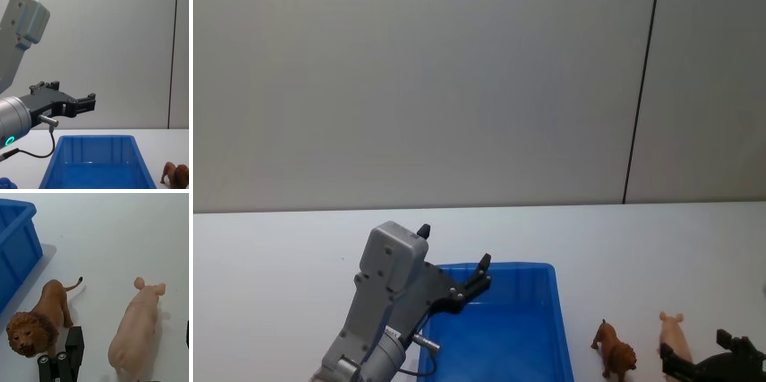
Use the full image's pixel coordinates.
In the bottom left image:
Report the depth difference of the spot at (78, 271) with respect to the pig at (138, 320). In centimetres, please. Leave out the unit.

10.8

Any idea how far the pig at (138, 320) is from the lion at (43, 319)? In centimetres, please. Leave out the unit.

7.7

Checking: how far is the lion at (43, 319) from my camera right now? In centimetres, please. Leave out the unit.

20.1

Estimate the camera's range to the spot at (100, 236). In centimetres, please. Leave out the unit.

35.9

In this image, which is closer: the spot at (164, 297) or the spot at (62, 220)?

spot at (164, 297)

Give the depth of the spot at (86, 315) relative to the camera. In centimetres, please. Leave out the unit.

27.4

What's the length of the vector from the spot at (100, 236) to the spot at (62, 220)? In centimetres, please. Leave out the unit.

7.7

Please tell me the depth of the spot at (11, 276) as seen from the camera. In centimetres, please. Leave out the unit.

29.2

